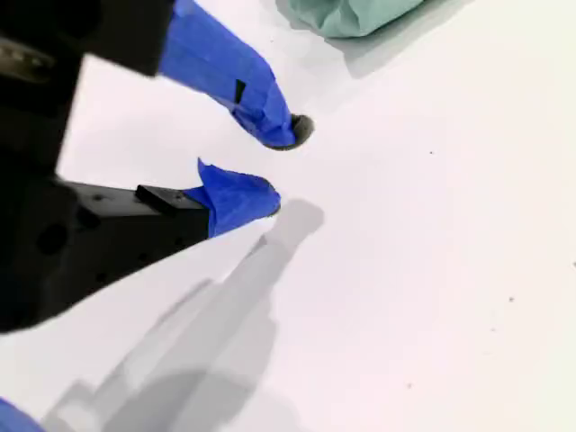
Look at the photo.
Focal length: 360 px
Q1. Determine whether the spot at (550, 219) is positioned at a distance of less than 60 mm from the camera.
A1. nope

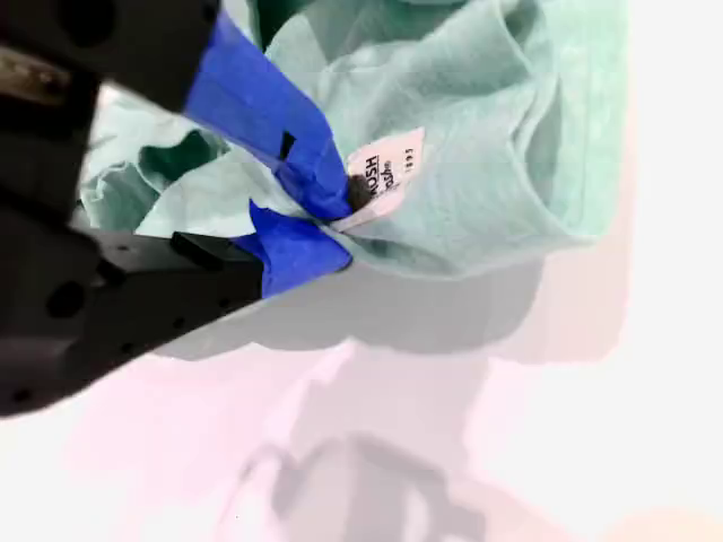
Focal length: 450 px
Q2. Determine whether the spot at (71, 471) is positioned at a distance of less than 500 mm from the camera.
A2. yep

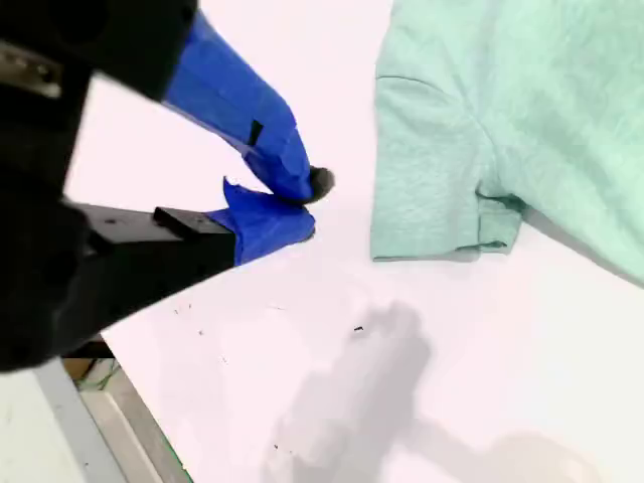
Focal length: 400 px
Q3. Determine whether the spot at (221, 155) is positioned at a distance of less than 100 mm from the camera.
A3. nope

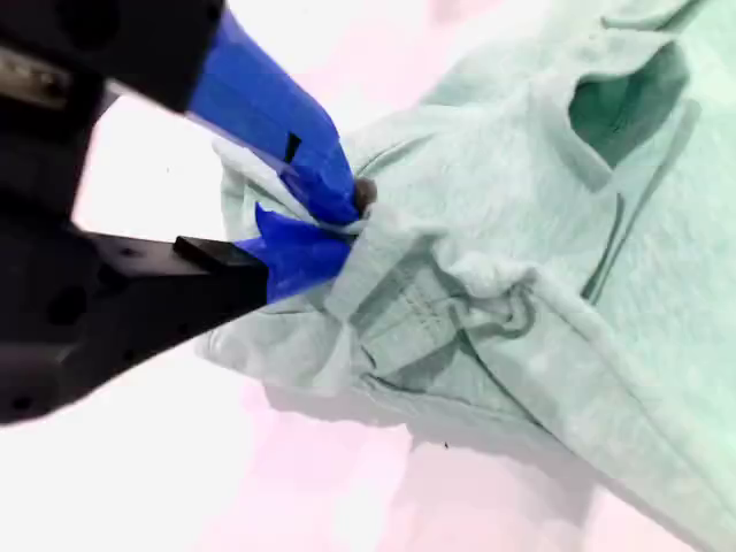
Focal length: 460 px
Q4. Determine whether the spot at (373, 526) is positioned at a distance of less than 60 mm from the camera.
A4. nope

